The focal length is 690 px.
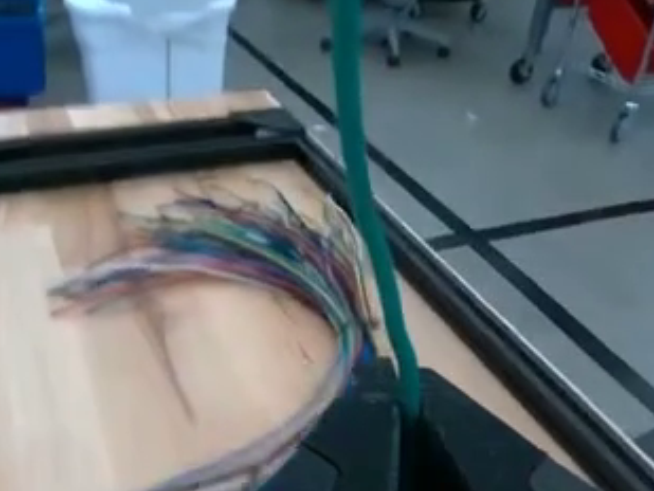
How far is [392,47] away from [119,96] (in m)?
1.918

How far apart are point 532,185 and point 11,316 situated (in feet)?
7.219

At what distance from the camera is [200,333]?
43.3cm

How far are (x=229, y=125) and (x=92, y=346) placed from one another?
0.316m

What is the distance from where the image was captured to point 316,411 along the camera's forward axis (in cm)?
36.9

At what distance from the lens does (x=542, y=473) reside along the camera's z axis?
0.068 metres

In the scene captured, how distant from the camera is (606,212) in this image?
7.493 ft

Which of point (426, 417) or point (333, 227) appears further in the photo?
point (333, 227)

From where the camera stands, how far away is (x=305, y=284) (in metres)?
0.465

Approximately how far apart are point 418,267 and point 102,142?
32.2cm

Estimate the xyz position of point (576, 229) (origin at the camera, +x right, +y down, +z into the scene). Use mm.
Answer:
(793, -49, 2165)

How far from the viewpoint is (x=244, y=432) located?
1.201ft

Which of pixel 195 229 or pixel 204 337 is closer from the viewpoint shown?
pixel 204 337

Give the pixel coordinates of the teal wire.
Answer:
(388,312)

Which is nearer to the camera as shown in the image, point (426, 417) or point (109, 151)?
point (426, 417)

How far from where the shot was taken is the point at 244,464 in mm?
344

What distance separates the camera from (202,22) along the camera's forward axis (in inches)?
73.14

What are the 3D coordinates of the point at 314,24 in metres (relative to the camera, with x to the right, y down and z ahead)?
(-0.071, -1.251, 3.942)
